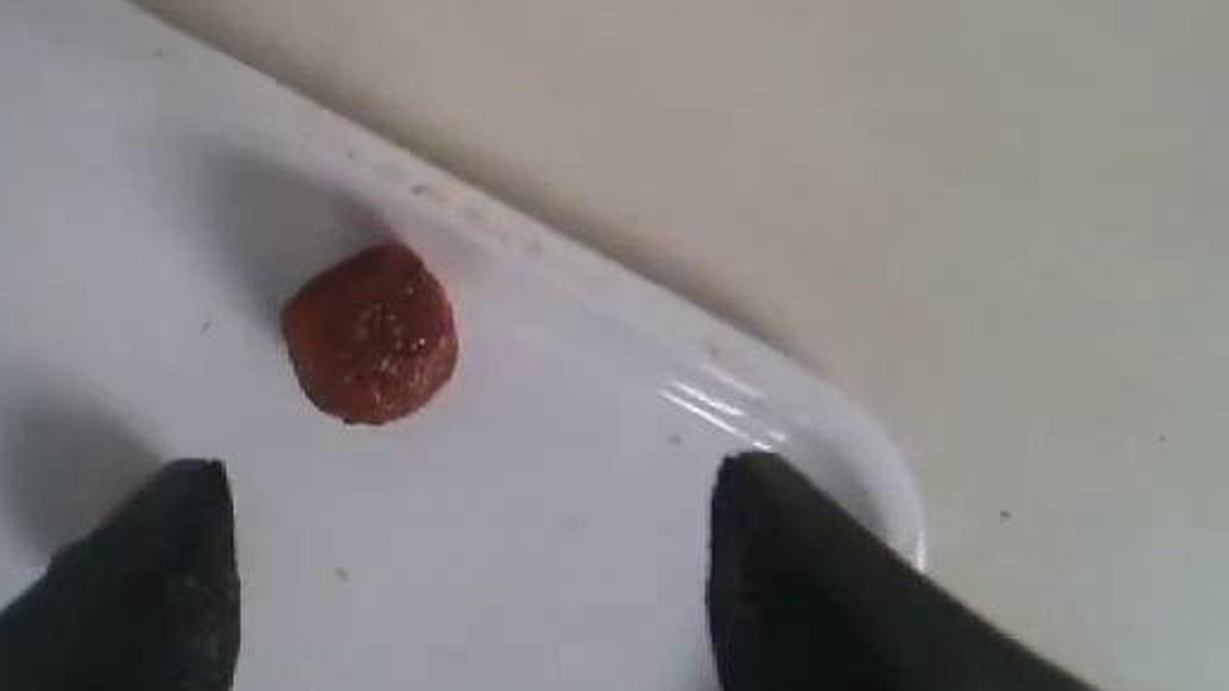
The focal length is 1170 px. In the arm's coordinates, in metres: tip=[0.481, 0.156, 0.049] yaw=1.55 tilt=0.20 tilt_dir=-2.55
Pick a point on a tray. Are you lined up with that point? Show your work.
Tray: pixel (15, 225)
Going straight down, the gripper lands at: (513, 352)
Error right in the image ≈ -0.080 m
Error up in the image ≈ 0.016 m
Image right, in the arm's axes = (cos(yaw), sin(yaw)) = (cos(1.55), sin(1.55)) = (0.021, 1.000)
Image up, in the arm's axes = (-sin(yaw), cos(yaw)) = (-1.000, 0.021)
Move = error right × image right + error up × image up = -0.080 × (0.021, 1.000) + 0.016 × (-1.000, 0.021) = (-0.018, -0.080) m
Target = tip + move = (0.481, 0.156) + (-0.018, -0.080) = (0.463, 0.076) m
Length of the move = √((-0.018)² + (-0.080)²) = 0.082 m
Lined up (within 0.02 m)? 0.082 ≥ 0.02, so no
